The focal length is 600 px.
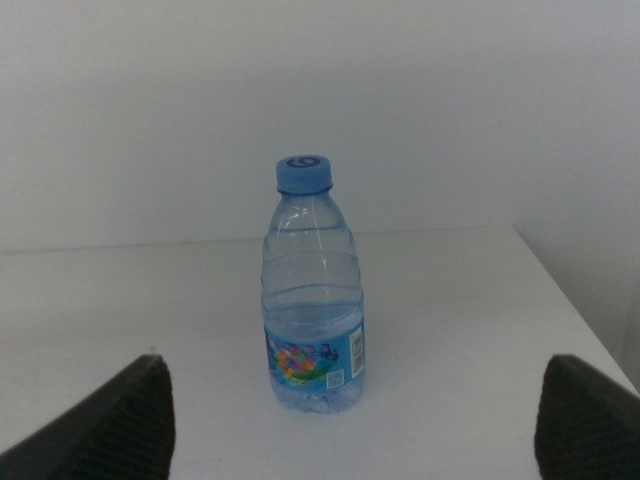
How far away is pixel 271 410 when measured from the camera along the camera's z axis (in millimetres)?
410

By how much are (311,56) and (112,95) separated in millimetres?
201

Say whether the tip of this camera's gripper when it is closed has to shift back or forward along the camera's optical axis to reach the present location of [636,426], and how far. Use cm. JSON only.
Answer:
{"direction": "back", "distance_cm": 3.1}

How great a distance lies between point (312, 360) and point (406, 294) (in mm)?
194

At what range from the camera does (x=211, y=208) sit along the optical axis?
0.66m

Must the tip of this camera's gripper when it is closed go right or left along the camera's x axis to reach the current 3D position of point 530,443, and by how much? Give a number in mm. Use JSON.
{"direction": "right", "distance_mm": 123}

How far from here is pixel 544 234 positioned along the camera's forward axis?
2.205 ft

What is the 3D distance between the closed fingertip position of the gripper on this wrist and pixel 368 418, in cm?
29.4

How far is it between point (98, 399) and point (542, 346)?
430 mm

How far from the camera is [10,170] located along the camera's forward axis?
634 mm

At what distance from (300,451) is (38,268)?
1.249 feet

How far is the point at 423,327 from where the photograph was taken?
49.6cm

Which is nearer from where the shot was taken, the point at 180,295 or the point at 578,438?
the point at 578,438

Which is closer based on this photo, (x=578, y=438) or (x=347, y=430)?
(x=578, y=438)

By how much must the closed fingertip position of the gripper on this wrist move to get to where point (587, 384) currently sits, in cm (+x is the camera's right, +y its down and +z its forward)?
(3.7, -0.7, -1.8)

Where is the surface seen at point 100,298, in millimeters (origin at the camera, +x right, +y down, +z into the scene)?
(-200, 53, 555)

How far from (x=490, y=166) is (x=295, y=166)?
0.35m

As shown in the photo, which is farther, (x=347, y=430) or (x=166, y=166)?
(x=166, y=166)

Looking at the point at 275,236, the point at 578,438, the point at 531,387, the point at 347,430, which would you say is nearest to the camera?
the point at 578,438

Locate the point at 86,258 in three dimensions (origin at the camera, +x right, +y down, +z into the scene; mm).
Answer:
(-246, 19, 639)

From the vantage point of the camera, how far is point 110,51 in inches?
22.93

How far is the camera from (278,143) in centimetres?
62.4

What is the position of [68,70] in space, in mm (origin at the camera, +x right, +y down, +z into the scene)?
(-244, -165, 590)

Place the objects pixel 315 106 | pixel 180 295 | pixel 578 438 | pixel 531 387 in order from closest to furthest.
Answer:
pixel 578 438
pixel 531 387
pixel 180 295
pixel 315 106

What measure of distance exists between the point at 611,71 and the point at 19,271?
0.62m

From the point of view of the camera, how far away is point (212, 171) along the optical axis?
0.64 meters

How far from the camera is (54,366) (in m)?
0.46
